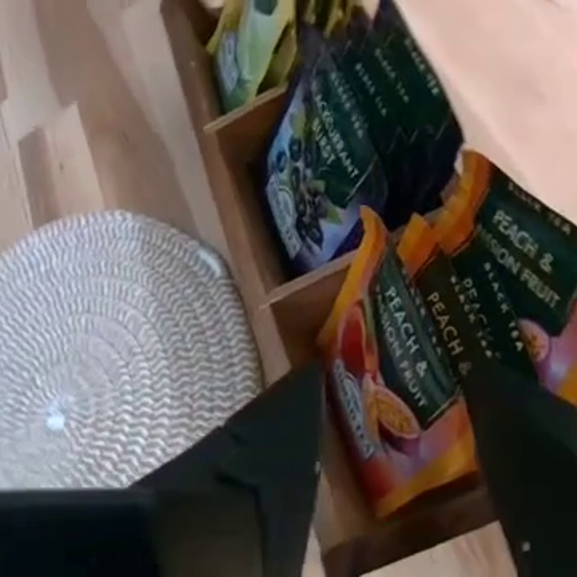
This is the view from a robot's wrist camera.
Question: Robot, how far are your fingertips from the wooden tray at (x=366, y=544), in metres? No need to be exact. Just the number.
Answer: 0.04

